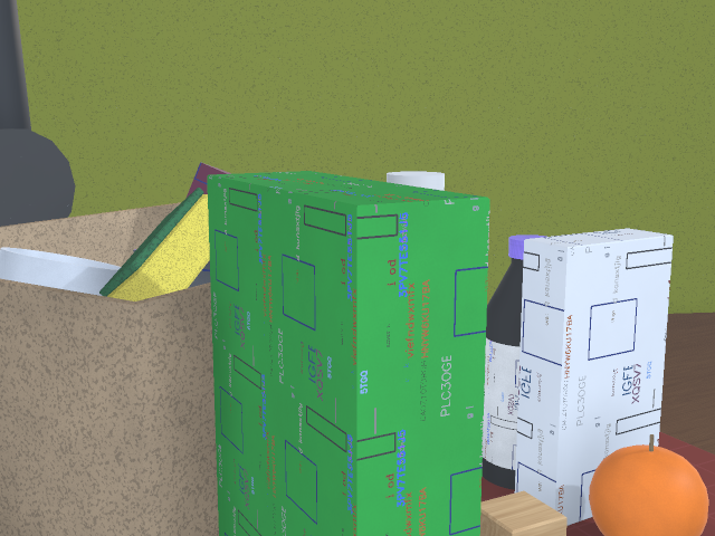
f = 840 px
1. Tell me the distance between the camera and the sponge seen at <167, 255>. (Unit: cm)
58.0
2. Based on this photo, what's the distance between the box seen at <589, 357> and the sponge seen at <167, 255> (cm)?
28.9
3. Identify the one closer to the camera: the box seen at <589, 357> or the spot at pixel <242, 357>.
spot at pixel <242, 357>
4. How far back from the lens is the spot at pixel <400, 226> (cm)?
30.7
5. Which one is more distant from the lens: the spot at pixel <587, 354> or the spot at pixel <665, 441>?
spot at pixel <665, 441>
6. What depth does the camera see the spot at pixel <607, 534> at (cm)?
50.0
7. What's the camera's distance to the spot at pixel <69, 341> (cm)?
44.1
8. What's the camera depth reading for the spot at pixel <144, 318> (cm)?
41.7
